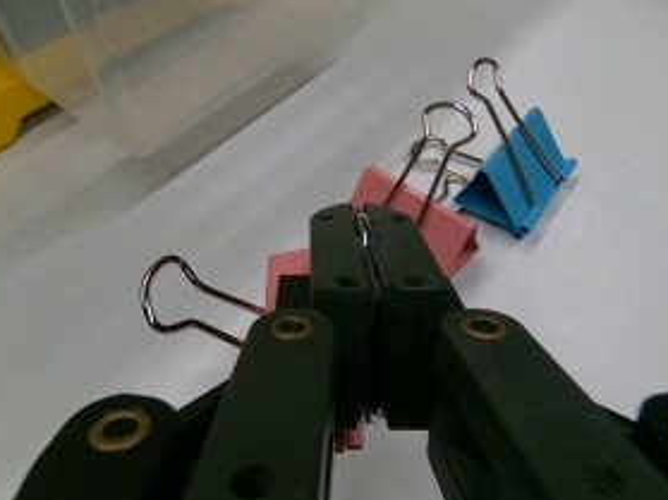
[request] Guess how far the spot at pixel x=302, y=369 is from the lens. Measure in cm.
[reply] 6.5 cm
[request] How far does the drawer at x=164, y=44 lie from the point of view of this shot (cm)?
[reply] 16.1 cm
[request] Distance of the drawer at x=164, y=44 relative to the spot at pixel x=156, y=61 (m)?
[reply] 0.006 m
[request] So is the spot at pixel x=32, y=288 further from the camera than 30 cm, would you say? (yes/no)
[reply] no
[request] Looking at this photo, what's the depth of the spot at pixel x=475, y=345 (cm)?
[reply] 7.0 cm
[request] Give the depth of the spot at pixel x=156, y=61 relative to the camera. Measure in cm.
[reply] 16.2 cm
